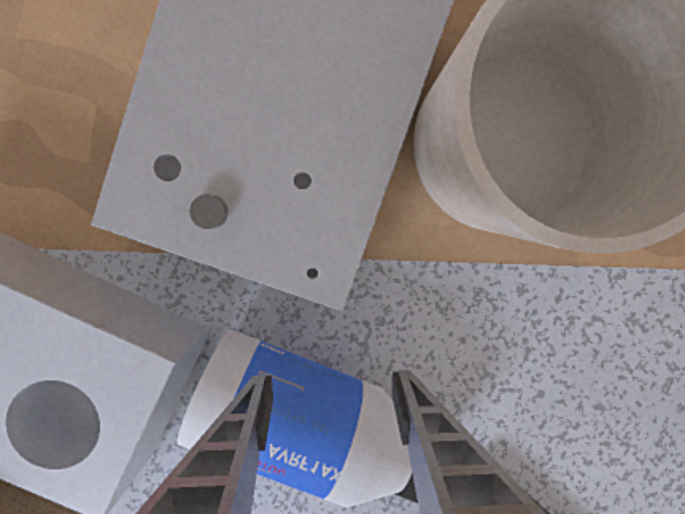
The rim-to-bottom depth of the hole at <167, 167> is 0.9 cm.
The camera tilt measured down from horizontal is 84°.
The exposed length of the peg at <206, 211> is 0.7 cm.
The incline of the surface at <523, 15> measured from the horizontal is 88°.
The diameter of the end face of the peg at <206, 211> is 1.4 cm.
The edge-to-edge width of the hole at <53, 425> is 3.7 cm.
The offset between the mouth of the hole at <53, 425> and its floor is 2.6 cm.
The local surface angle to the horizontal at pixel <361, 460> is 13°.
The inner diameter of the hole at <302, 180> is 0.7 cm.
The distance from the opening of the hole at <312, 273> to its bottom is 0.8 cm.
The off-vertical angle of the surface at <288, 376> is 30°.
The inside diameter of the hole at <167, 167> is 1.1 cm.
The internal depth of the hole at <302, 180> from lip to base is 0.8 cm.
